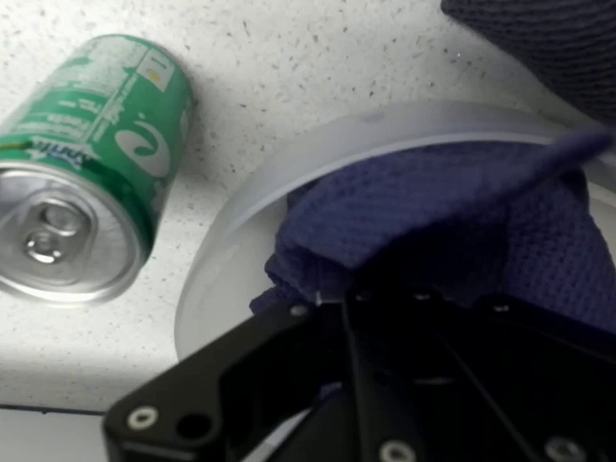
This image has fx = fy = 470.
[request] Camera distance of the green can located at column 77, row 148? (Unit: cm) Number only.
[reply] 12.1
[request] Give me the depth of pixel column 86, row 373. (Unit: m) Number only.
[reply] 0.338
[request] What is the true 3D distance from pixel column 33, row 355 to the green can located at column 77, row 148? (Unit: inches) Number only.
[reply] 10.5
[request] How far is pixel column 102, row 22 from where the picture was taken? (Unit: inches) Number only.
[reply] 7.4
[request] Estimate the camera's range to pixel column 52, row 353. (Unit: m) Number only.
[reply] 0.322
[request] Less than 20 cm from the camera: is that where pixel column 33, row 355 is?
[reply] no
